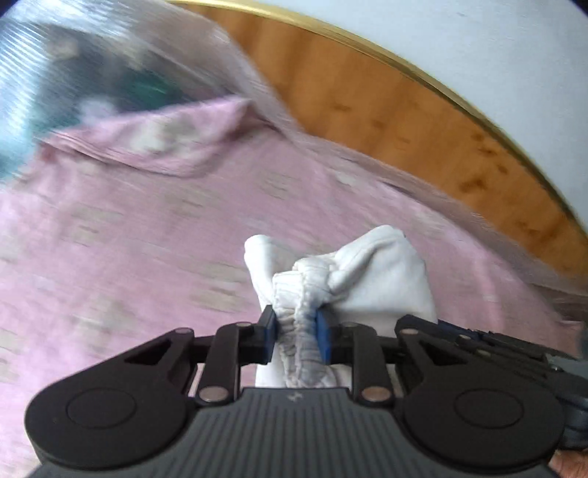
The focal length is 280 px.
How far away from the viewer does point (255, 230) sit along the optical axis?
32.4 cm

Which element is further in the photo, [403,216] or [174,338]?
[403,216]

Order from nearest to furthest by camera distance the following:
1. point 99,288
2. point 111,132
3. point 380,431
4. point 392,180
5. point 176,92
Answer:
point 380,431, point 99,288, point 111,132, point 176,92, point 392,180

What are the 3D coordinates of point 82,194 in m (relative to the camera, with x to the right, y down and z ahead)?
(-0.268, -0.071, 0.257)

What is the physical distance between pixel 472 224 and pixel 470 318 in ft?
0.671

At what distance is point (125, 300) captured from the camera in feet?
0.721

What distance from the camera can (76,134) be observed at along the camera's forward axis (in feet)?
0.895

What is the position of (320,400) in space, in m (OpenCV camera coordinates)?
(0.005, 0.035, 0.058)

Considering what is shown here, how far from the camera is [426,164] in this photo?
0.429m

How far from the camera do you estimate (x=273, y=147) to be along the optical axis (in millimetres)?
430

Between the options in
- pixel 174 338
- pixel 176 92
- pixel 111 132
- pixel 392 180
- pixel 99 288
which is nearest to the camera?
pixel 174 338

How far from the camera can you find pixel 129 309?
217 mm

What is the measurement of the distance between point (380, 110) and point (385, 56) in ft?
0.310

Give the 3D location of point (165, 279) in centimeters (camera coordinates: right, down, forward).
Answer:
(-13.0, 2.8, 24.9)

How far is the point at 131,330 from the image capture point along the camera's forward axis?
208mm

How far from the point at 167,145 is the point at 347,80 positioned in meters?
0.292

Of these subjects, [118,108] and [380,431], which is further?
[118,108]

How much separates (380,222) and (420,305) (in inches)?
10.53

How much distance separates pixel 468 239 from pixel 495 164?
16.4 cm

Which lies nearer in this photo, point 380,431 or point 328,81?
point 380,431

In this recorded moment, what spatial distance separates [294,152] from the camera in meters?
0.443

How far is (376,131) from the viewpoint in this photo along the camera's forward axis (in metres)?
0.418

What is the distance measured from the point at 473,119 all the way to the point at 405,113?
0.389 ft
